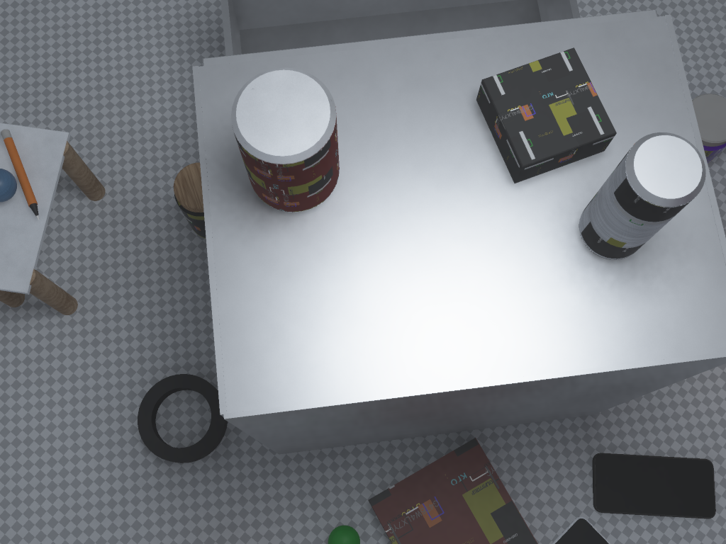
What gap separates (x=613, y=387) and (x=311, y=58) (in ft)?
1.332

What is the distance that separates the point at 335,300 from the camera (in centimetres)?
67.8

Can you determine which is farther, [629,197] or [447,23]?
[447,23]

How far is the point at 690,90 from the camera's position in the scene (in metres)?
1.241

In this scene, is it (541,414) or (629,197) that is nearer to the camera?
(629,197)

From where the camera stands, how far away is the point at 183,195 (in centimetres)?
106.4

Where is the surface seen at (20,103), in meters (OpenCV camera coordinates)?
(-0.490, -0.242, 1.231)

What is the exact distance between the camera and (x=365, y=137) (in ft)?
2.347

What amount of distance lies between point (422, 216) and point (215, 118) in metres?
0.193

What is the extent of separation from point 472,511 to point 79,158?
660 millimetres

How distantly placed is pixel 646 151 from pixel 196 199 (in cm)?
63.2

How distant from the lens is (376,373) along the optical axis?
66.3 centimetres

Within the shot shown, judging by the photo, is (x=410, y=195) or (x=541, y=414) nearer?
(x=410, y=195)

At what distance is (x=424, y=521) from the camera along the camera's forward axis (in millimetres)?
1050

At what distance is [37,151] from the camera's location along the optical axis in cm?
104.2

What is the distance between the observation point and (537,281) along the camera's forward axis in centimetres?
68.3

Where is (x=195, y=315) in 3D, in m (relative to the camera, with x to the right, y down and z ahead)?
(-0.225, 0.058, 1.150)
